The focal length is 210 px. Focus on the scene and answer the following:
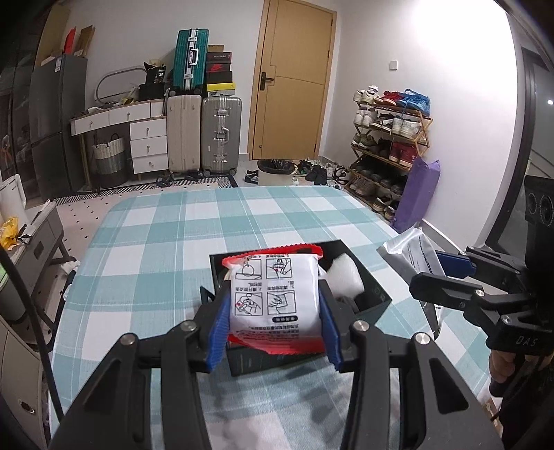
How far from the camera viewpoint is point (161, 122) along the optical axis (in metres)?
1.431

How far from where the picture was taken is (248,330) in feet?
0.313

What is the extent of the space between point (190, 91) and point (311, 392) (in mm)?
1972

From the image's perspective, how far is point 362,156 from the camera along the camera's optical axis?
1.817 m

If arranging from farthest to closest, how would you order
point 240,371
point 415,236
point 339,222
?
point 339,222
point 240,371
point 415,236

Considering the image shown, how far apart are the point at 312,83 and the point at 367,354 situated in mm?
2701

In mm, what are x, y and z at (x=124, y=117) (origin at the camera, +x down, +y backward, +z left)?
(-942, -1251, 1261)

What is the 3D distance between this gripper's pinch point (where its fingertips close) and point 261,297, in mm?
29

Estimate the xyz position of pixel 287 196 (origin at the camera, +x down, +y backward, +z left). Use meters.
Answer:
(-0.090, -0.569, -0.031)

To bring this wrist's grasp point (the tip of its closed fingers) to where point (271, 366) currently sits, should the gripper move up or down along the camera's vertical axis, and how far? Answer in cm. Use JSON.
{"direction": "down", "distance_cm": 10.5}

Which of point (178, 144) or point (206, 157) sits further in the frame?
point (206, 157)

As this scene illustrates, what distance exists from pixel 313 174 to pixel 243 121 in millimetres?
986

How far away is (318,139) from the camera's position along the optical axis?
251.4cm

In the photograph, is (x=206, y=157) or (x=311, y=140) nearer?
(x=206, y=157)

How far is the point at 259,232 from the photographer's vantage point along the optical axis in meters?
0.411

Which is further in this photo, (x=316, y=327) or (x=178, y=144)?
(x=178, y=144)

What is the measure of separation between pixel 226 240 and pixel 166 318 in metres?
0.184

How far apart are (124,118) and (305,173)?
1.776m

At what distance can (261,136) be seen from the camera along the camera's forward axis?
2.270 metres

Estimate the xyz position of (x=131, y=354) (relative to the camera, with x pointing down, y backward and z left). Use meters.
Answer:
(0.045, -0.054, 0.053)

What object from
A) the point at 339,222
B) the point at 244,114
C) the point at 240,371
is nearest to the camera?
the point at 240,371

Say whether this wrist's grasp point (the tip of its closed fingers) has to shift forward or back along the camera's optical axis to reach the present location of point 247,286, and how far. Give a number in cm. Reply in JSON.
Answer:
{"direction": "back", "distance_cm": 2.4}

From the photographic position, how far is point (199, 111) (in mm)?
1492

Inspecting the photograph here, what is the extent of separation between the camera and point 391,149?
4.408 ft

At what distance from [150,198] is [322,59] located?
2.563 m

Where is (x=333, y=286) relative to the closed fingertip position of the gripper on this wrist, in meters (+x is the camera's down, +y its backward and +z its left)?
(0.018, -0.060, -0.054)

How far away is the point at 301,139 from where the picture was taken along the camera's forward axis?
2.449 meters
